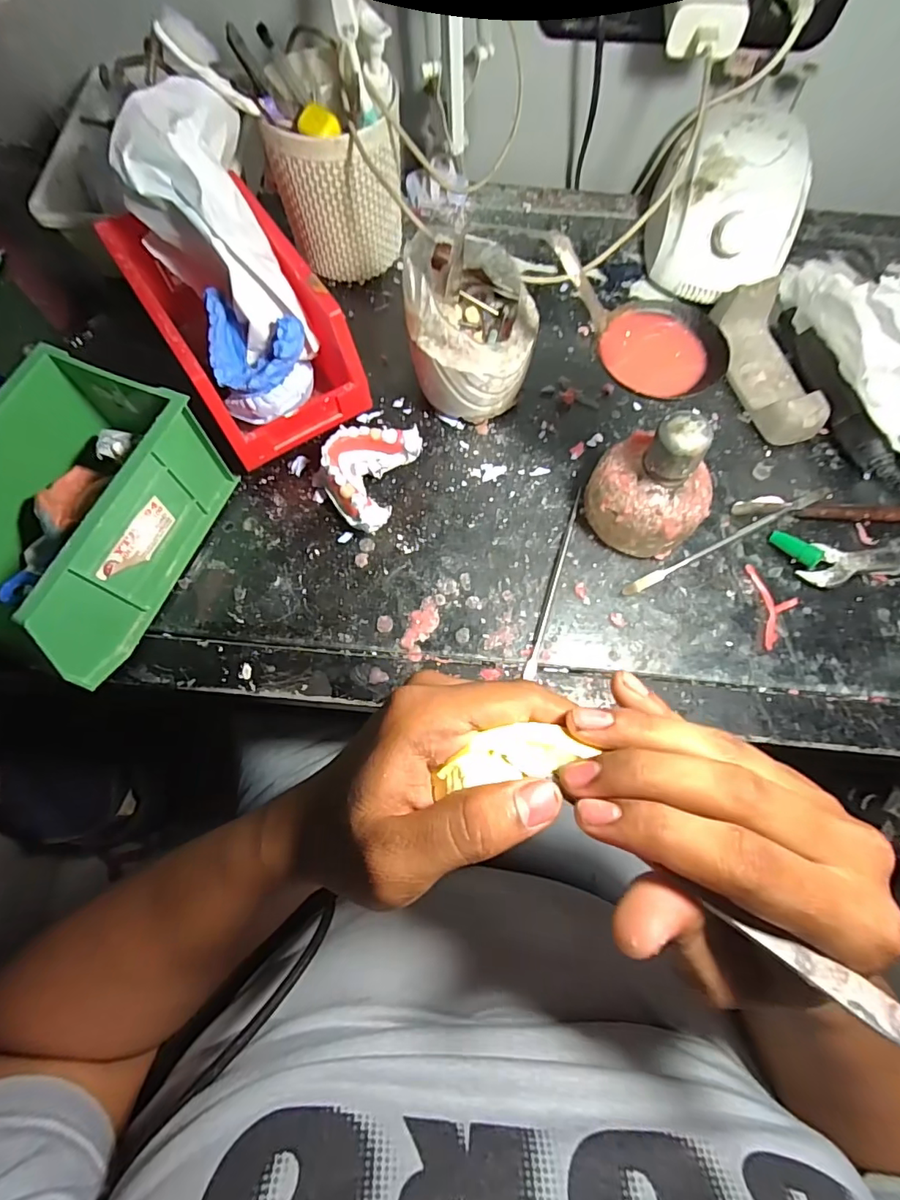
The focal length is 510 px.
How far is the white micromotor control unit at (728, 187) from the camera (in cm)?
41.7
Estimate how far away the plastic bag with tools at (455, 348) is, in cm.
35.9
